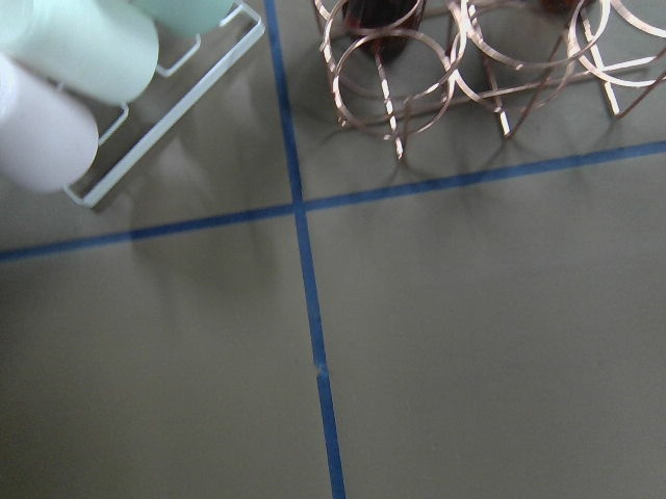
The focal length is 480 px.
Input: Give me the depth of the spot at x=92, y=44. Reply in plain English.
Output: In camera coordinates, the spot at x=92, y=44 has a depth of 26.8 centimeters.
Input: Give the 3D distance separating the spot at x=433, y=90 and the spot at x=494, y=201. Reply in plain English.
Output: The spot at x=433, y=90 and the spot at x=494, y=201 are 10.3 centimeters apart.
Input: Find the distance between the spot at x=498, y=232 and the camera. Reply in plain English.
Output: The image puts the spot at x=498, y=232 at a depth of 37.6 centimeters.
Input: Can you tell how far the spot at x=433, y=90 is from the camera? Reply in plain English.
Output: The range from the camera to the spot at x=433, y=90 is 39.3 centimeters.
Input: In three-dimensional space, how far apart are the spot at x=586, y=129 and the spot at x=92, y=44? Reply in plain English.
Output: The distance separating the spot at x=586, y=129 and the spot at x=92, y=44 is roughly 35.3 centimeters.
Input: How far from the camera would you say the spot at x=273, y=336 is? Reply in plain English.
Output: The spot at x=273, y=336 is at a depth of 37.7 centimeters.
Input: Please give distance of the spot at x=635, y=185 from the spot at x=273, y=336. Reply in plain English.
Output: The spot at x=635, y=185 and the spot at x=273, y=336 sit about 30.4 centimeters from each other.
